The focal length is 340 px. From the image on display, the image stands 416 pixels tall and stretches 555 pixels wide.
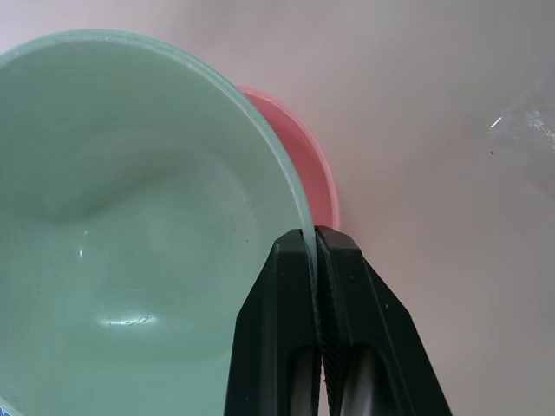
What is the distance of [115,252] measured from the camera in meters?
0.14

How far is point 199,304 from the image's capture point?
0.13 metres

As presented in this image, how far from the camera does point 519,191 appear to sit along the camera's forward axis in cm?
15.2

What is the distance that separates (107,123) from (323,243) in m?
0.09

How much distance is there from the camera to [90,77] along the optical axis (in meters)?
0.10

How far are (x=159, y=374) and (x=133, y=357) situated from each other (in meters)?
0.01

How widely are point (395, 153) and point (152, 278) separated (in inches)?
5.12

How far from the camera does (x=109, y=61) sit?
0.299 ft

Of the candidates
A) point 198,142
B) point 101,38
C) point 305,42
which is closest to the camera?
point 101,38

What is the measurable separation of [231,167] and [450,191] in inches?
4.31

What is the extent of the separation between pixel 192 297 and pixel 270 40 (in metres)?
0.16

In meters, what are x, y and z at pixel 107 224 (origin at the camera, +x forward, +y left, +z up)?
(0.139, 0.070, -0.007)

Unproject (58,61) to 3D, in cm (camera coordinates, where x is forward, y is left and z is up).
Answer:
(9.2, 6.0, 4.0)

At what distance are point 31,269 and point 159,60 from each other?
0.10 meters

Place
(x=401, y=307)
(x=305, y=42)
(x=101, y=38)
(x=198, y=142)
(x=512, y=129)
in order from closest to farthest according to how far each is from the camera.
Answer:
1. (x=401, y=307)
2. (x=101, y=38)
3. (x=198, y=142)
4. (x=512, y=129)
5. (x=305, y=42)

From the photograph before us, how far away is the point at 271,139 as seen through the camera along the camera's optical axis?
81mm

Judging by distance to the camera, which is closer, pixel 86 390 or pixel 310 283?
pixel 310 283

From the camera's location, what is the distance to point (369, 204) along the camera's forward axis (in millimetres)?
177

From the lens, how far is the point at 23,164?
12.0 centimetres

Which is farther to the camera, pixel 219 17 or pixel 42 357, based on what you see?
pixel 219 17

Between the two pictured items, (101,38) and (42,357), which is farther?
(42,357)

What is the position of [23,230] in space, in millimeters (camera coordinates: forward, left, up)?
(131, 98, -8)

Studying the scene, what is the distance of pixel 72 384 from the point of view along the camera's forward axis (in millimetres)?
129
